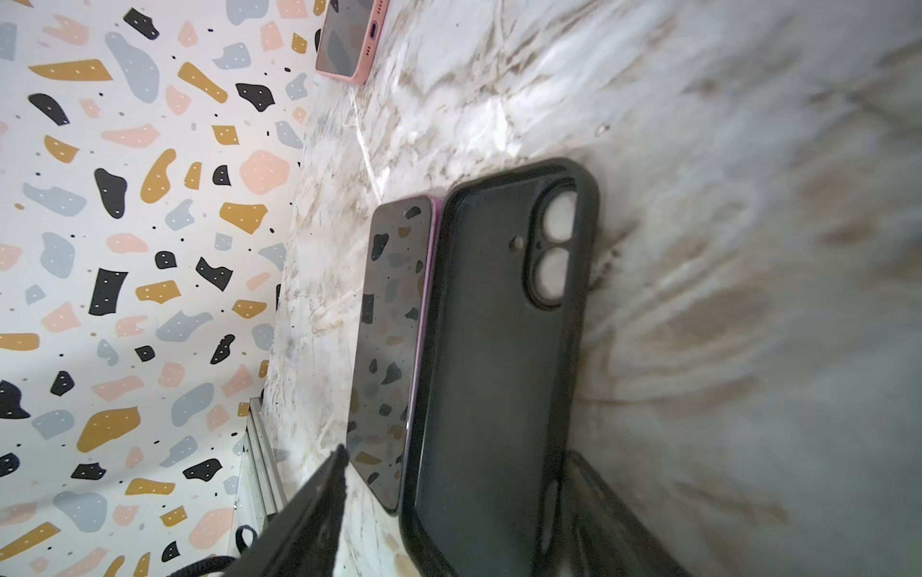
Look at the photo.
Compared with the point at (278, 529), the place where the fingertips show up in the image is higher.
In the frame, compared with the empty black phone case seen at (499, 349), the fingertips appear lower.
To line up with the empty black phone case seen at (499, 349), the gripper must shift right.
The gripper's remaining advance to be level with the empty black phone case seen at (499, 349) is 33 millimetres.
